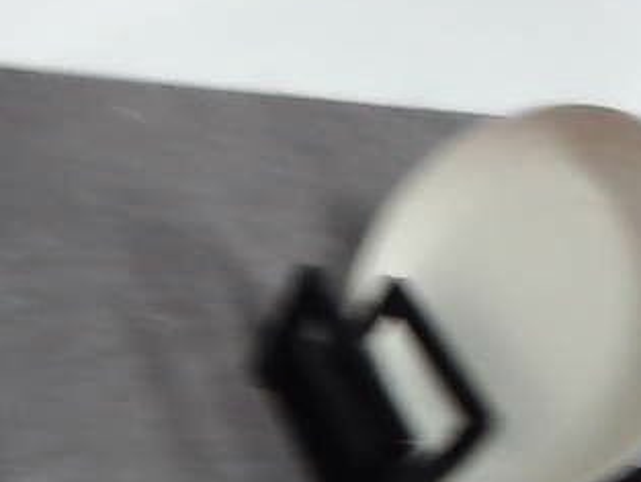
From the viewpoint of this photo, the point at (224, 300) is 21.7 in away.
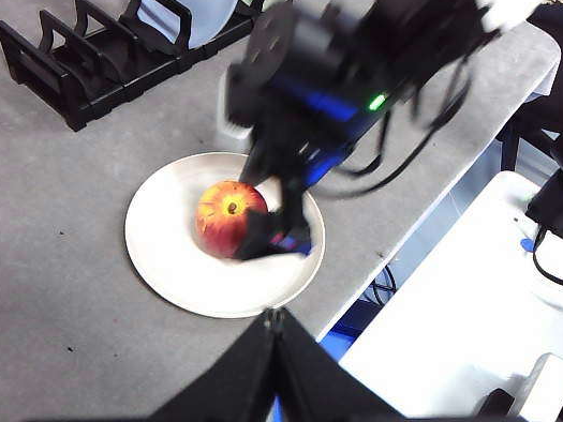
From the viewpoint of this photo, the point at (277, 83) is 12.9 in away.
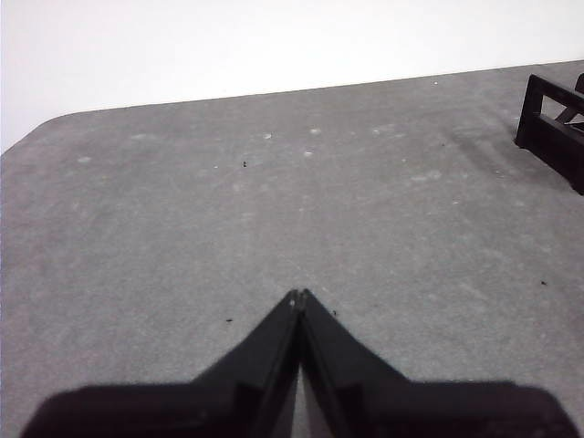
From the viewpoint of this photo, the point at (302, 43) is 27.2 in away.
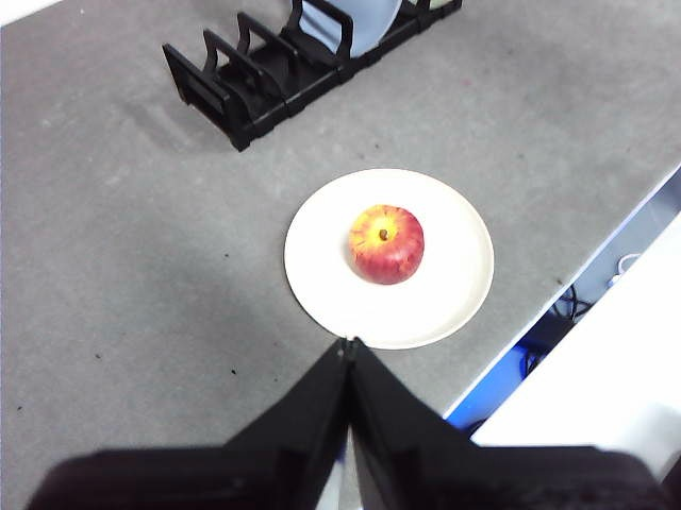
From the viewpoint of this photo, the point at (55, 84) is 24.5 in away.
